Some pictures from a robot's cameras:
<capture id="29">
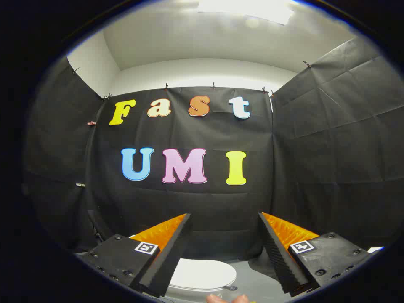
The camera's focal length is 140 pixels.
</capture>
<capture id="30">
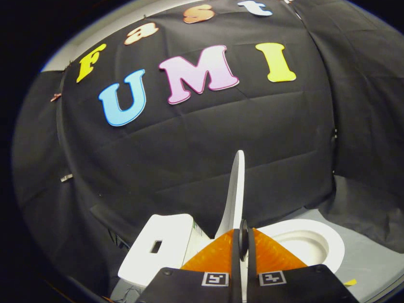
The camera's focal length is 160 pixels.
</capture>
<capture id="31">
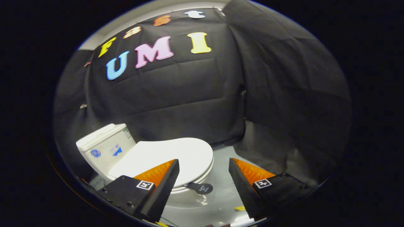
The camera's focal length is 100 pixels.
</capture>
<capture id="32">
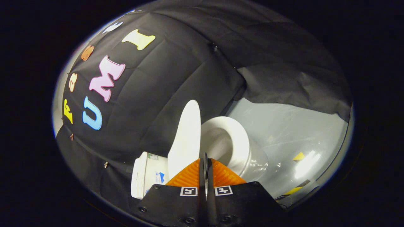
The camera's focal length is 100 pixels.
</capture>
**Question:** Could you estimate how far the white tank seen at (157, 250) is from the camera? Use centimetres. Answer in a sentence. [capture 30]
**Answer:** The white tank seen at (157, 250) appears at a camera distance of 40 cm.

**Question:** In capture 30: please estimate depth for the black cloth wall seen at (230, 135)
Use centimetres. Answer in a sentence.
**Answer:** The scene depth at the black cloth wall seen at (230, 135) is 80 cm.

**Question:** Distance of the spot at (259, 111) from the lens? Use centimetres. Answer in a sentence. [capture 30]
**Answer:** The camera is separated from the spot at (259, 111) by 75 cm.

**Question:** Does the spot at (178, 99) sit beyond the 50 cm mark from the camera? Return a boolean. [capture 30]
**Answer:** true

